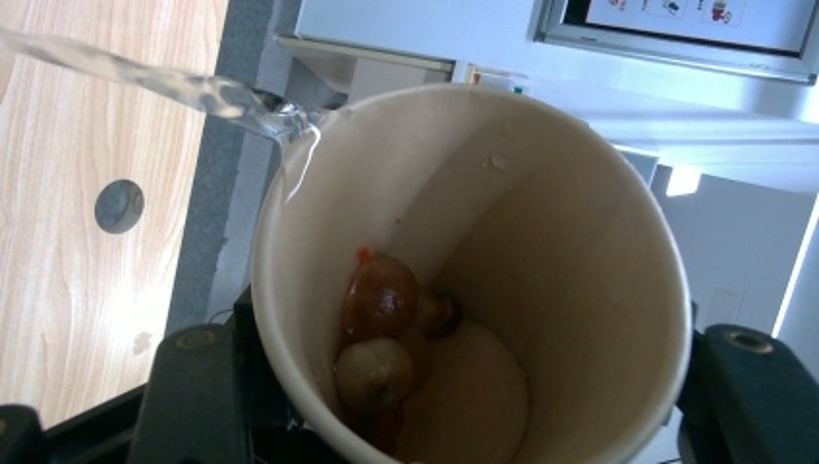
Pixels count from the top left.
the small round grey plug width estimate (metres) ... 0.041
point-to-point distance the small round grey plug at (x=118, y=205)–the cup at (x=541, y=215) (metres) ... 0.388
